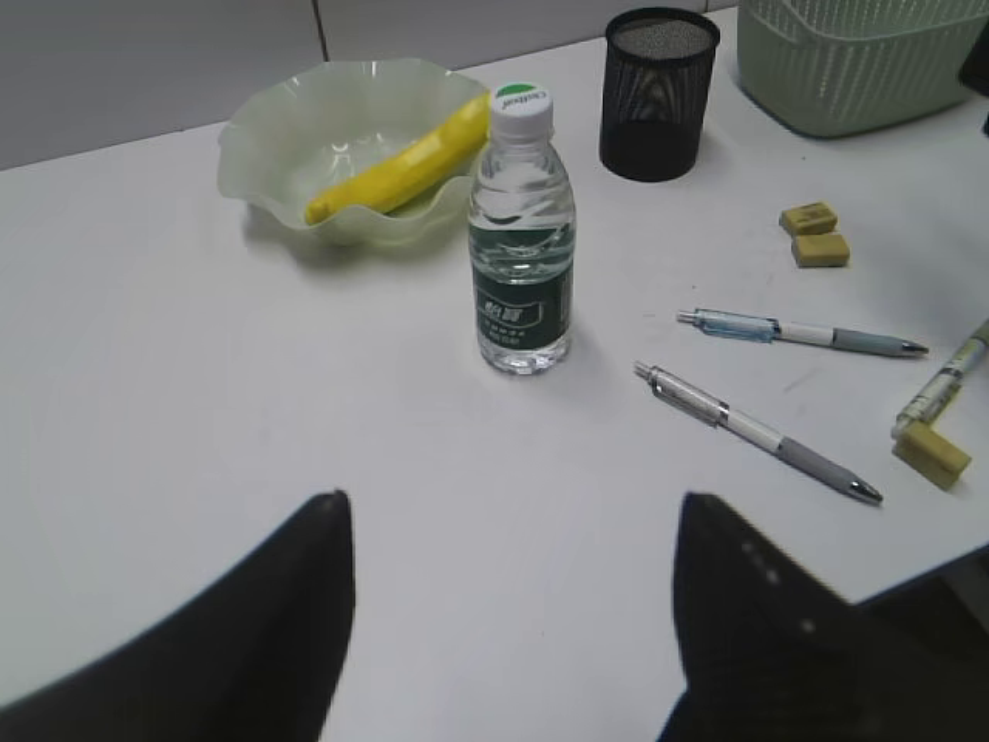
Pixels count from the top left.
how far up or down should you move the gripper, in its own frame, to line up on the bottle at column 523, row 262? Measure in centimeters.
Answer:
Move 2.9 centimeters down.
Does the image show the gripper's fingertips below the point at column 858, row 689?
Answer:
No.
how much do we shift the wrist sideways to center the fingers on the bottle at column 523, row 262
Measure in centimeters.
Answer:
About 1.0 centimeters to the right, I think.
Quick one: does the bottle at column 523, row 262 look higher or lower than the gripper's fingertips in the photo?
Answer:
In the photo, the bottle at column 523, row 262 appears higher than the gripper's fingertips.
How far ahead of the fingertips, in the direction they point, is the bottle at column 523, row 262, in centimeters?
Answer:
About 27.9 centimeters, forward only.
